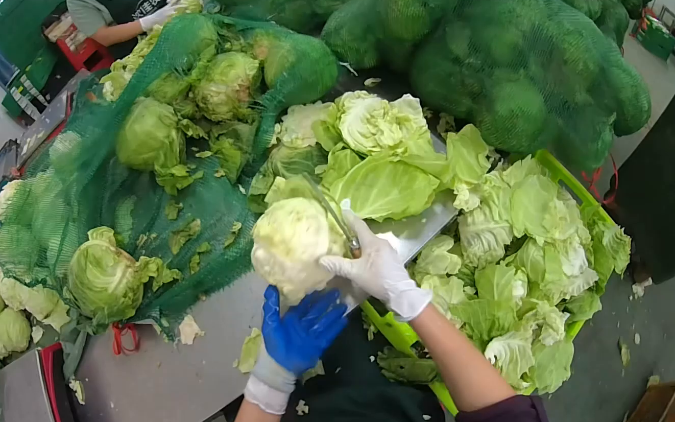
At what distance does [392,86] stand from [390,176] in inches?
12.16

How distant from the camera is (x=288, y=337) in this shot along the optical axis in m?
0.411

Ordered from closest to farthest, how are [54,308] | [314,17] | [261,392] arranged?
[261,392] < [54,308] < [314,17]

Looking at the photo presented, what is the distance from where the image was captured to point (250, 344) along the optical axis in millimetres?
470

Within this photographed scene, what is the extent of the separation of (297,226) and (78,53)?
2.986 metres

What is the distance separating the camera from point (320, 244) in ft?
1.324

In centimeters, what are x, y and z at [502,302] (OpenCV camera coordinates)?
(29.6, 15.8, 48.5)

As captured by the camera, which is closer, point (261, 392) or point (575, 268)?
point (261, 392)

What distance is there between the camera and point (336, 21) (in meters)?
0.598

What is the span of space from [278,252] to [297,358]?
0.150m

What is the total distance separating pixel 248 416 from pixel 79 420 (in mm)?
512

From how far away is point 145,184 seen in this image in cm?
63.4

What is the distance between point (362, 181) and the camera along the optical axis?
533 mm

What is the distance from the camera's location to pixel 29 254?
46.2cm

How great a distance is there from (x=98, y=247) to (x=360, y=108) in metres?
0.552

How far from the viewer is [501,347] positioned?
0.509 m

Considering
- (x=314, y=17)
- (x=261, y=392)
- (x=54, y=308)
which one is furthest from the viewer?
(x=314, y=17)

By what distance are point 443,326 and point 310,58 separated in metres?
0.524

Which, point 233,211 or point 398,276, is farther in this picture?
point 233,211

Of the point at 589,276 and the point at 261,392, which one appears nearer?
the point at 261,392

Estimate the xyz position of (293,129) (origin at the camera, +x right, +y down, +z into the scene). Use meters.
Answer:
(-0.089, -0.169, 0.633)

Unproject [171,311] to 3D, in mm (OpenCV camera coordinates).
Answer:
(-310, 187, 509)

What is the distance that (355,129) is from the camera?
1.889 feet
